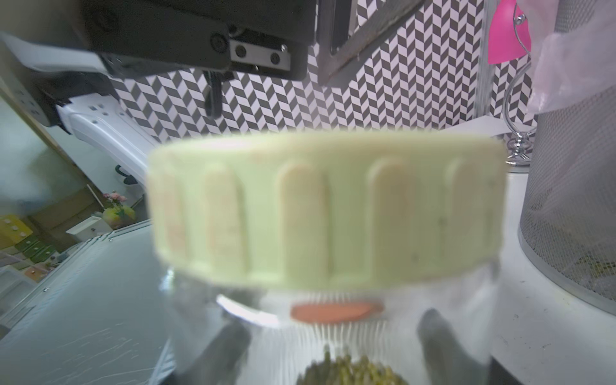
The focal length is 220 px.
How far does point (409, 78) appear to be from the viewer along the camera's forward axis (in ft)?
1.994

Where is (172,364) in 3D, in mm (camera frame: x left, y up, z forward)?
(186, -192, 269)

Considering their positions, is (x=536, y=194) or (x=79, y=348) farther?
(x=79, y=348)

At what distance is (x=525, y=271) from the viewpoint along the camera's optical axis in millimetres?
261

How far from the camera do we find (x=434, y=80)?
62.3 centimetres

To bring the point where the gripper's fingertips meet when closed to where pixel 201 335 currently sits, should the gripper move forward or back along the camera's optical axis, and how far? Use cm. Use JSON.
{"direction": "back", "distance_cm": 3.0}

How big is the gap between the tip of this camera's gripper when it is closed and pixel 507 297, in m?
0.260

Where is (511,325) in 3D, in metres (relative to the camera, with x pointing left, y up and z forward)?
(-0.196, -0.120, 0.222)

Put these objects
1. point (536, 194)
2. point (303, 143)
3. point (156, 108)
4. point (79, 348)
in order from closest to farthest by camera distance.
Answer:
point (303, 143) → point (536, 194) → point (79, 348) → point (156, 108)

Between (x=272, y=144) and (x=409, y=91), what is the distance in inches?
27.72

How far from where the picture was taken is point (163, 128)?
1.820 feet

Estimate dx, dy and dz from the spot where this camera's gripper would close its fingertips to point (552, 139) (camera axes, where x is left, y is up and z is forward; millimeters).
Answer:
(-210, 104, 105)

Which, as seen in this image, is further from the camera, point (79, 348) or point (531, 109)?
point (79, 348)

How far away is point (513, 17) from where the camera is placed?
38.3cm

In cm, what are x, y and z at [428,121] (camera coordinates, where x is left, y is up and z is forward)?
(-33.8, 22.9, 67.6)

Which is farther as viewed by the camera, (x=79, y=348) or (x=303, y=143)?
(x=79, y=348)

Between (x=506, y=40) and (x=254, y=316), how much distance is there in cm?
61.4

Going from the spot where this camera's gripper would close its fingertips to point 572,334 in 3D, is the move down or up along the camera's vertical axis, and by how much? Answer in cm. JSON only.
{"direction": "down", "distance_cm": 6.9}

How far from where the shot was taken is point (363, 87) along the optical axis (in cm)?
59.6

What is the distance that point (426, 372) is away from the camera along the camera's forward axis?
6.7cm

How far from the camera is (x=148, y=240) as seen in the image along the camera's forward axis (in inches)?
20.62

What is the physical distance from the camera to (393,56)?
1.890ft

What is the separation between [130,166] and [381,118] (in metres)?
0.596

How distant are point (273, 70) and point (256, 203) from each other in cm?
13.0

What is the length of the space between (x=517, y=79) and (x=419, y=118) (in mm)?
225

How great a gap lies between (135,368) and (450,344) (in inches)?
15.06

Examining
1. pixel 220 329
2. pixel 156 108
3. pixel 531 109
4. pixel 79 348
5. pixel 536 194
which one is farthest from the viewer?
pixel 156 108
